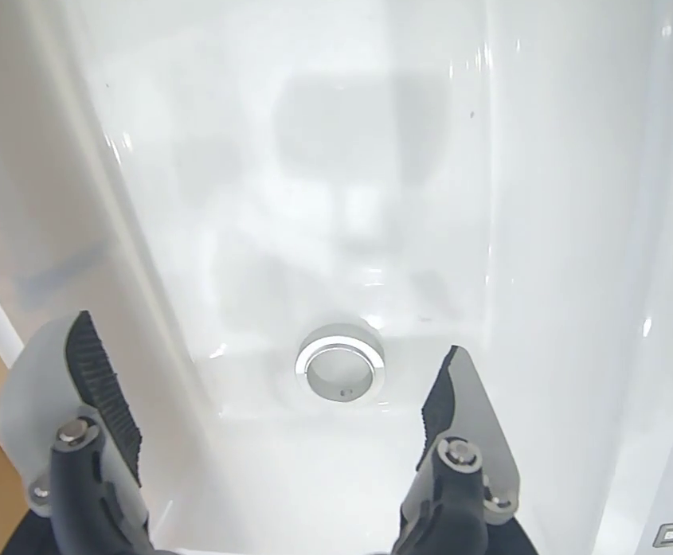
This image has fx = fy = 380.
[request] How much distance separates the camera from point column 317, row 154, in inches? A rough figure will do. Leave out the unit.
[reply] 7
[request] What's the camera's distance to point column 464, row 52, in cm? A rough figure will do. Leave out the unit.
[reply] 17
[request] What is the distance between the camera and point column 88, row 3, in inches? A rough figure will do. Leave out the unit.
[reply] 6
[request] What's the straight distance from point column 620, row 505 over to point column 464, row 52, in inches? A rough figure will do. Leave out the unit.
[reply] 11
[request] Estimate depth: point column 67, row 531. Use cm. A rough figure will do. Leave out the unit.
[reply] 5
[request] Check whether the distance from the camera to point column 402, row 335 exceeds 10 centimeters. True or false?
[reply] True
